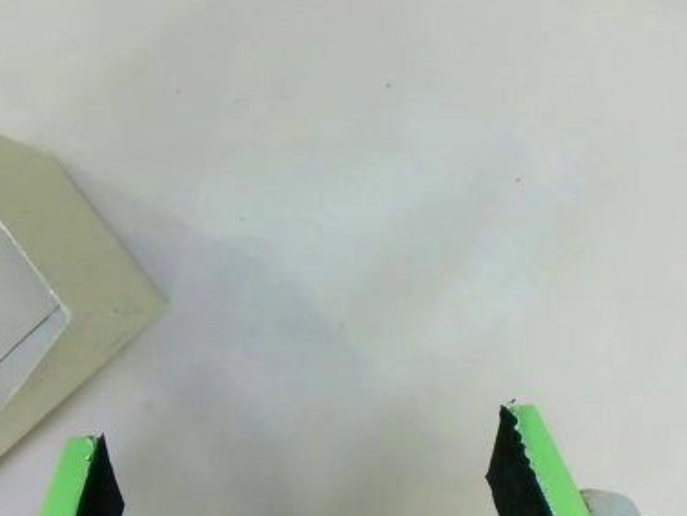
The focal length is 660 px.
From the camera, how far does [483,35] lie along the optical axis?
0.804 ft

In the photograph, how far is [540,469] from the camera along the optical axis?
11.5cm

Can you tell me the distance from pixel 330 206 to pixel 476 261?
0.187 feet

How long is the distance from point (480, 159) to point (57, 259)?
0.153 m

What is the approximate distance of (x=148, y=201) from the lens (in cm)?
24.6

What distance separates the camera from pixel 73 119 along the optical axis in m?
0.249

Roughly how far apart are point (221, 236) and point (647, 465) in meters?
0.188

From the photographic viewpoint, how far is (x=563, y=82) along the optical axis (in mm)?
243

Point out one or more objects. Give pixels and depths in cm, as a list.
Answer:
- brown cardboard carrier (28,247): 15.9 cm

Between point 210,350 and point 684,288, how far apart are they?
0.185 meters

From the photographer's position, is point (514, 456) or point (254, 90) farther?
point (254, 90)

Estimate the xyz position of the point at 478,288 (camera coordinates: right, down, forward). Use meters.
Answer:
(0.050, 0.011, 0.239)

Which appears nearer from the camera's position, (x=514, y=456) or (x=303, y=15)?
(x=514, y=456)

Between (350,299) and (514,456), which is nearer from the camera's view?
(514,456)

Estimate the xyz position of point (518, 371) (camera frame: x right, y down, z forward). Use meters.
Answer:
(0.065, 0.041, 0.236)

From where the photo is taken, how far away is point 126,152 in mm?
247

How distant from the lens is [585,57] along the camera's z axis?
243mm

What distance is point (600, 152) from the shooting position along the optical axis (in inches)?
9.47
